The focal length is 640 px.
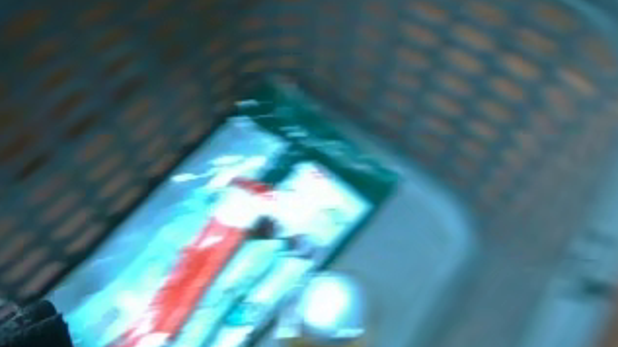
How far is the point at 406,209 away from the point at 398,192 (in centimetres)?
1.6

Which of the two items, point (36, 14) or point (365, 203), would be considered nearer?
point (36, 14)

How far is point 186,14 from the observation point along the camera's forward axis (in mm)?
413

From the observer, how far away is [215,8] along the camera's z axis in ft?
1.417

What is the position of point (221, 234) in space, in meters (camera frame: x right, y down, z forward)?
(-0.061, 0.043, 0.473)

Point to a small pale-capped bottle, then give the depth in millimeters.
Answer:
(326, 332), 336 millimeters

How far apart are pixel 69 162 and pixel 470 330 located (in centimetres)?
26.2

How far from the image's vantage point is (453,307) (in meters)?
0.448

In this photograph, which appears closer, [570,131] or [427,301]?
[570,131]

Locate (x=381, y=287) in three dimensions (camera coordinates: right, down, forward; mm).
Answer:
(54, 83, 469)

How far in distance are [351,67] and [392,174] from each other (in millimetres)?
97

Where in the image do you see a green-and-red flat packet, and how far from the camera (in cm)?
(232,256), 46.6 cm

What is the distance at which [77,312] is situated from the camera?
446 millimetres

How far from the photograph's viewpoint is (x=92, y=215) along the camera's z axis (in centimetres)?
45.1

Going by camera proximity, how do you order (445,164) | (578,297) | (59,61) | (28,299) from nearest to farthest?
1. (578,297)
2. (59,61)
3. (28,299)
4. (445,164)

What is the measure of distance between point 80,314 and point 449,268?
25.4 centimetres

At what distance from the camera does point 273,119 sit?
20.39 inches

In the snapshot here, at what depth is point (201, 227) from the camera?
0.475 m

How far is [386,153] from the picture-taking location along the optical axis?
0.506m
